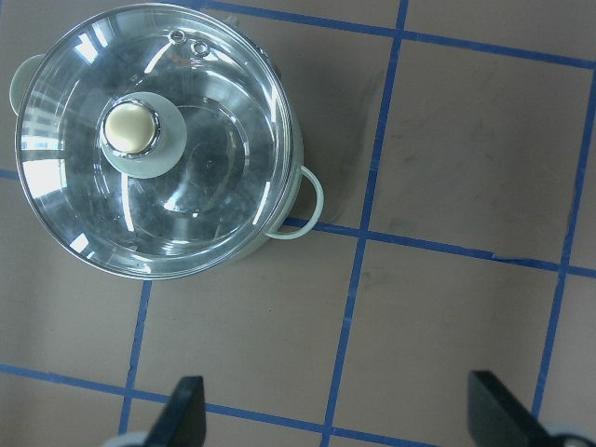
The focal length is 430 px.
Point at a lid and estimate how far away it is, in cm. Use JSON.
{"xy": [214, 196], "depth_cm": 45.2}
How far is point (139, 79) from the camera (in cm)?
42.8
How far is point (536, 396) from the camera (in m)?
0.503
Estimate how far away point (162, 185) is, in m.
0.438
